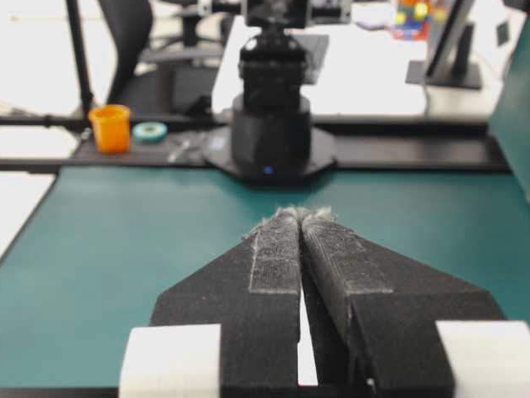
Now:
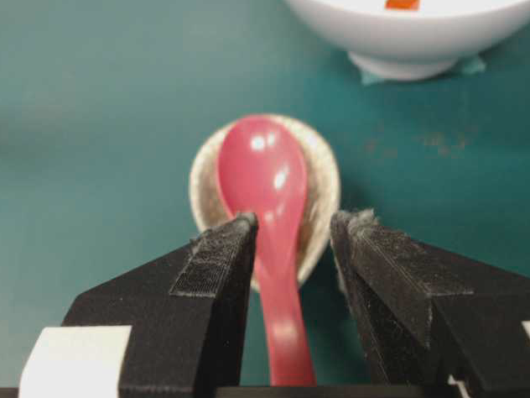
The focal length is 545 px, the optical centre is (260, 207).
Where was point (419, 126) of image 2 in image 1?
out of view
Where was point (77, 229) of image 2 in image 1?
out of view
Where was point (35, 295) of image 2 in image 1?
out of view
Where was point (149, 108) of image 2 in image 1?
out of view
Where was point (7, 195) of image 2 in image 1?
out of view
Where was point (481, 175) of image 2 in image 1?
out of view
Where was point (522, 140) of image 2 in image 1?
out of view
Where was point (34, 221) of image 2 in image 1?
out of view
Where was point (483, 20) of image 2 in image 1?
out of view
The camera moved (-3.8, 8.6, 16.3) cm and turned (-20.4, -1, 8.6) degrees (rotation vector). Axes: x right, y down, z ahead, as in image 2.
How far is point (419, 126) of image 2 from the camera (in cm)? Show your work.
Same point in image 1: out of view, so can't triangulate
Depth ≈ 28.0 cm
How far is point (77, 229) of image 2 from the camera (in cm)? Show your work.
Same point in image 1: out of view, so can't triangulate
Depth ≈ 25.7 cm
